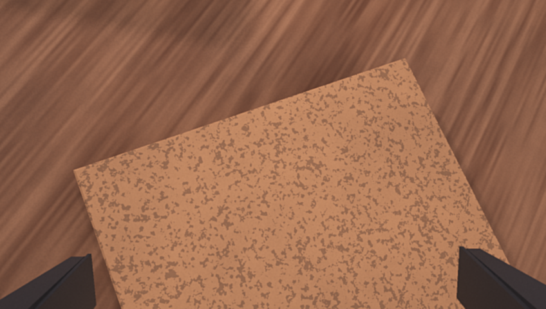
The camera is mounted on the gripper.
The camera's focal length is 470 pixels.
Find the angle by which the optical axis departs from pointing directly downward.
Roughly 19°.

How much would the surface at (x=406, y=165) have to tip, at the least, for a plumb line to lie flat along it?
Roughly 90°.

